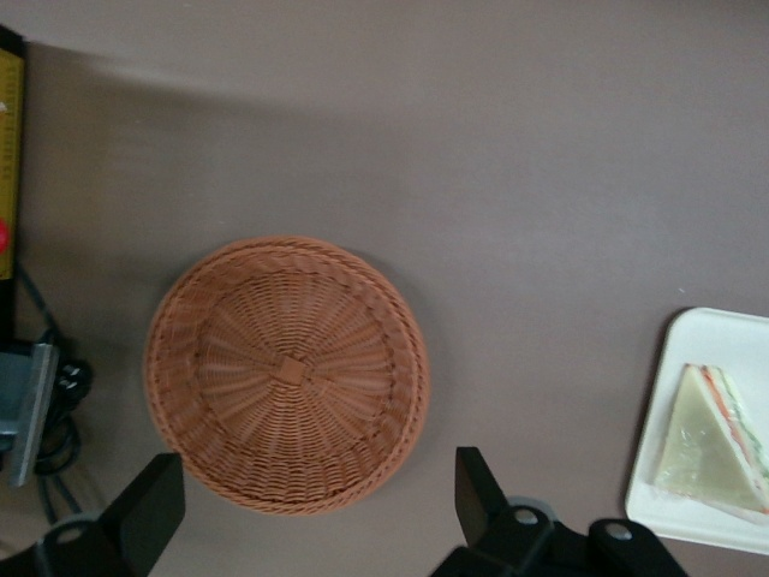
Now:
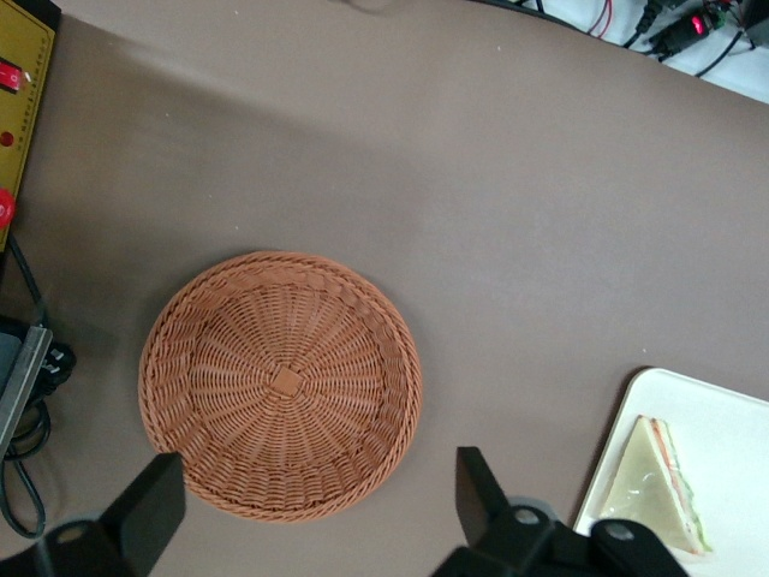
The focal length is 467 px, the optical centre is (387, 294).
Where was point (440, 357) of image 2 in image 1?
[449, 327]
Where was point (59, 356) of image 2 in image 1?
[74, 371]
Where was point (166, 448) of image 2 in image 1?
[180, 450]
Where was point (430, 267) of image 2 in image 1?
[424, 232]
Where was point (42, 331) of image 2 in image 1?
[46, 347]
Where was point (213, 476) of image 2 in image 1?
[232, 474]
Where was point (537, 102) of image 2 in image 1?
[514, 35]
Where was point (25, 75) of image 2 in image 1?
[1, 105]
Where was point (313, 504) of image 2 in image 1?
[333, 493]
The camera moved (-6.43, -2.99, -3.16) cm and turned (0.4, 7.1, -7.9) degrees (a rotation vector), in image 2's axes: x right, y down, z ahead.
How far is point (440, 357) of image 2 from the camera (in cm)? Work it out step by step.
In image 1: (449, 327)
Lens distortion: small
Corrected for the turn = (449, 327) rotated by (-0.4, -7.1, 7.9) degrees = (386, 334)
Disparity in x = 386 - 440 = -54 px
Pixels from centre = 386 - 387 = -1 px
Depth = (focal length · move right - pixels from centre · move ahead) / disparity = (467 · (-6.43) - (-1) · (-3.16)) / (-54) = (-3002.81 - 3.16) / (-54) = -3005.97 / (-54) = 55.7 cm
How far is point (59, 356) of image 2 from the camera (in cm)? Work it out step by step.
In image 1: (74, 371)
Lens distortion: small
Corrected for the turn = (74, 371) rotated by (-0.4, -7.1, 7.9) degrees = (-27, 330)
Disparity in x = -27 - 59 = -86 px
Pixels from centre = -27 - 387 = -414 px
Depth = (focal length · move right - pixels from centre · move ahead) / disparity = (467 · (-6.43) - (-414) · (-3.16)) / (-86) = (-3002.81 - 1308.24) / (-86) = -4311.05 / (-86) = 50.1 cm
